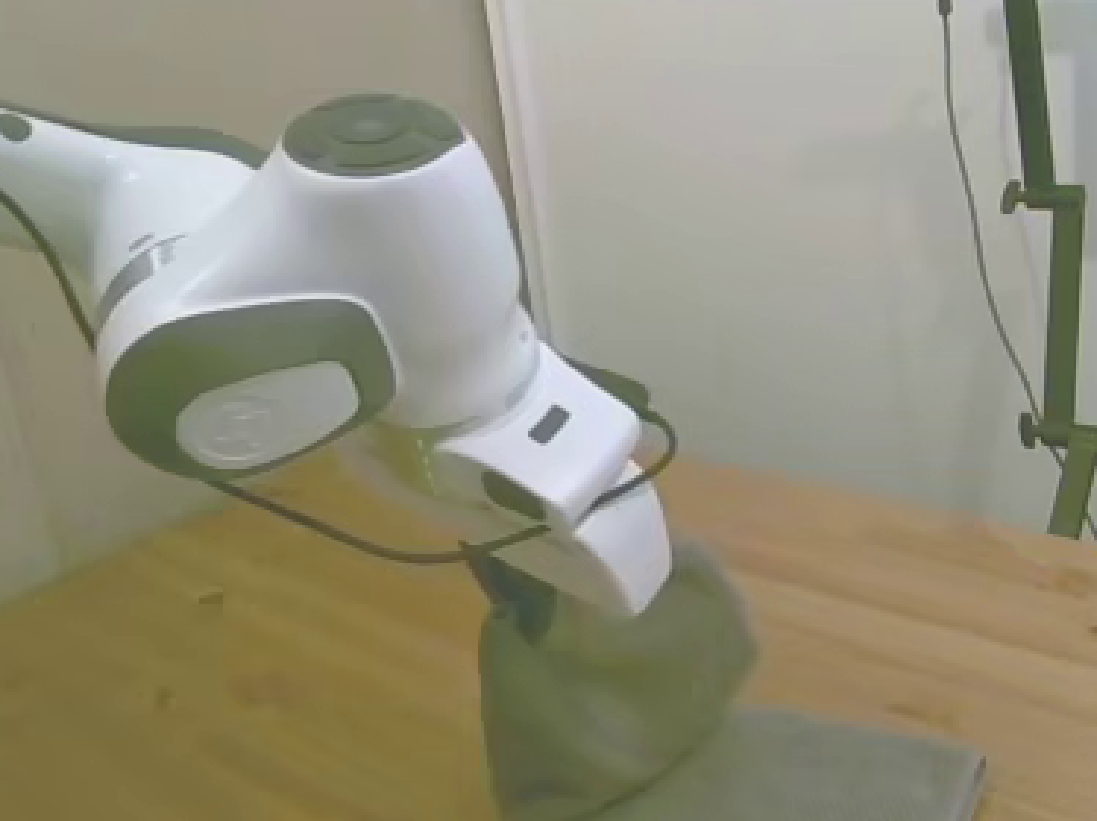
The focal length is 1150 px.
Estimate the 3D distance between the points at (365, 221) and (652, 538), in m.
0.213
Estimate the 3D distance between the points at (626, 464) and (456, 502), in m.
0.103
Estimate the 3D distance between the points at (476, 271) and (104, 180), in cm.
17.6
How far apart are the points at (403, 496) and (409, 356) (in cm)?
16.7
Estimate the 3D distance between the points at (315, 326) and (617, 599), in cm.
20.8
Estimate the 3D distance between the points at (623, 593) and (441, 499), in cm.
11.4
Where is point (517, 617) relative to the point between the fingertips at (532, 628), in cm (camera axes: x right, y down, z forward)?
-0.7, -1.5, -2.7
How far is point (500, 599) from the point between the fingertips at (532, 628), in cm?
4.0
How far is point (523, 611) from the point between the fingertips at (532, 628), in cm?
4.2
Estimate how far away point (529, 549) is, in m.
0.570
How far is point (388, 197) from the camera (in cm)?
44.0
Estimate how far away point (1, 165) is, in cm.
47.7
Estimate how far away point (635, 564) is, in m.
0.535
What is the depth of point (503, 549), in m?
0.587
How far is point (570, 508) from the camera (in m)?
0.499
